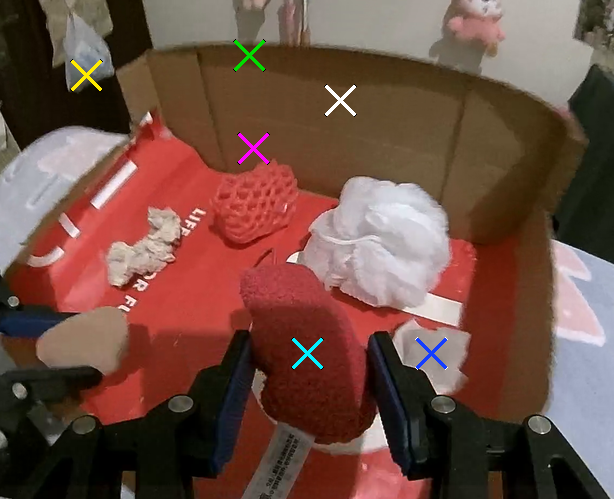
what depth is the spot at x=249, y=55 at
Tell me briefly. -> The depth of the spot at x=249, y=55 is 22.0 cm.
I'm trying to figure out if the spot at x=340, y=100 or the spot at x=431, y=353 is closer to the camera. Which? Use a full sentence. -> Looking at the spot at x=340, y=100 and the spot at x=431, y=353, what sits nearer the lens is the spot at x=431, y=353.
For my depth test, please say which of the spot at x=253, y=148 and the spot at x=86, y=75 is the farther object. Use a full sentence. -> Checking the spot at x=253, y=148 against the spot at x=86, y=75, the farther from the camera turns out to be the spot at x=86, y=75.
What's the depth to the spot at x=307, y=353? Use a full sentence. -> The photo places the spot at x=307, y=353 at a depth of 10.3 cm.
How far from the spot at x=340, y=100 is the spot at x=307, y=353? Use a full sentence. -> Measured in 3D, the distance from the spot at x=307, y=353 to the spot at x=340, y=100 is 18.5 cm.
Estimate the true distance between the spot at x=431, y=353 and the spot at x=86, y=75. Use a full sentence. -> The 3D distance between the spot at x=431, y=353 and the spot at x=86, y=75 comes to 137.7 cm.
